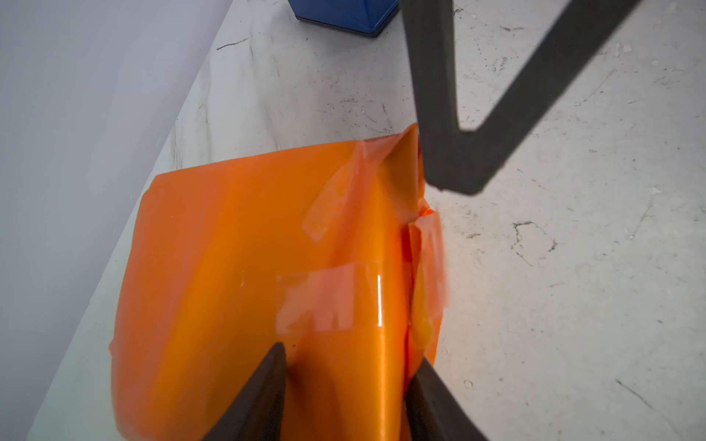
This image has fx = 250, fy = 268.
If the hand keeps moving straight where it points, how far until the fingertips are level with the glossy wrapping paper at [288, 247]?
approximately 1.3 in
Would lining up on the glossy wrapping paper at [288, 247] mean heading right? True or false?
false
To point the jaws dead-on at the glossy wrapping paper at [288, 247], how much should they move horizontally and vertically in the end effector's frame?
left by 1.0 in, up by 1.0 in
